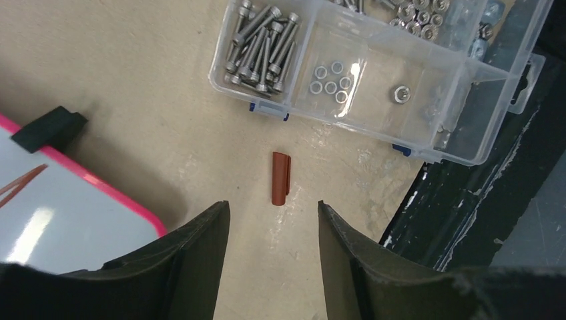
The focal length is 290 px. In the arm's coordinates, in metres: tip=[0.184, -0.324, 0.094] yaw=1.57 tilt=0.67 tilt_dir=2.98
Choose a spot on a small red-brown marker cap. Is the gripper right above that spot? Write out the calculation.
Small red-brown marker cap: pixel (281, 177)
Where the gripper would land: (263, 175)
Offset right in the image ≈ 0.013 m
Offset up in the image ≈ 0.000 m
Image right, in the arm's axes = (cos(yaw), sin(yaw)) = (cos(1.57), sin(1.57)) = (0.001, 1.000)
Image up, in the arm's axes = (-sin(yaw), cos(yaw)) = (-1.000, 0.001)
Move = offset right * image right + offset up * image up = 0.013 * (0.001, 1.000) + 0.000 * (-1.000, 0.001) = (0.000, 0.013) m
Goal = tip + move = (0.184, -0.324) + (0.000, 0.013) = (0.184, -0.311) m
Length of the move = sqrt(0.000^2 + 0.013^2) = 0.013 m
Lined up (within 0.02 m)? 0.013 < 0.02, so yes
